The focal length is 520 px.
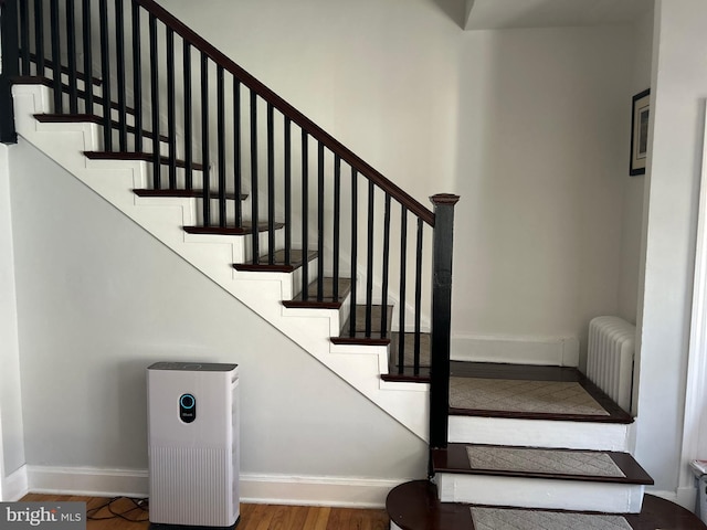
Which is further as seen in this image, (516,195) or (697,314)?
(516,195)

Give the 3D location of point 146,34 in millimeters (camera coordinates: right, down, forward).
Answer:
(-1355, -1507, 3416)

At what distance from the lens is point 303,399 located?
2613mm

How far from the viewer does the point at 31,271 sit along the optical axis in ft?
8.70

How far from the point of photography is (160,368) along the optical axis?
7.94 ft

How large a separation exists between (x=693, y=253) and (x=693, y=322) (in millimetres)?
332

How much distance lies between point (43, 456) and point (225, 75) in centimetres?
251

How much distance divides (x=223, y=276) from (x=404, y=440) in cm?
120

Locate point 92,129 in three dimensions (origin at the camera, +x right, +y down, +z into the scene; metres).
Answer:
(-1.27, -0.66, 2.54)

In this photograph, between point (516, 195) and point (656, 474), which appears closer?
point (656, 474)

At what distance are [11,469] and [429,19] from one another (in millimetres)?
3488

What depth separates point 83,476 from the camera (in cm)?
270

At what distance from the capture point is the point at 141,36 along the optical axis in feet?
11.1

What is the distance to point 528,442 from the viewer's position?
2.59 meters

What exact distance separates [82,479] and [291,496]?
109 cm

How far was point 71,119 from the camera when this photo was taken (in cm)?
254

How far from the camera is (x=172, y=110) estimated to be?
2.56m

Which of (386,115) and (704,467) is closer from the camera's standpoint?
(704,467)

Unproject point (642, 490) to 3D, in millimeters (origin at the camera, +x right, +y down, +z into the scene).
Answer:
(1289, 1008, 2330)

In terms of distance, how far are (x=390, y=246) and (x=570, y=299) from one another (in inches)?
48.6

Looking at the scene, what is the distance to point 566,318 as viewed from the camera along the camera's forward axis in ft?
11.3
